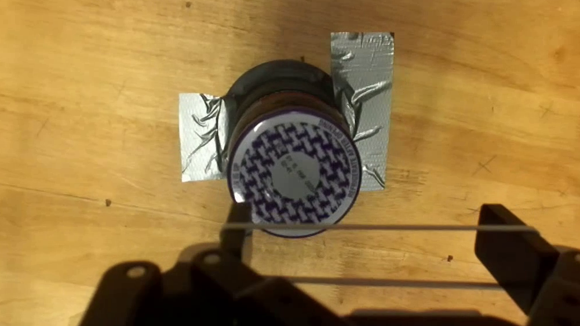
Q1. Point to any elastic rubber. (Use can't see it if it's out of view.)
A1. [405, 227]

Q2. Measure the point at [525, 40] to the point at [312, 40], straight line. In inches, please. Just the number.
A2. 6.3

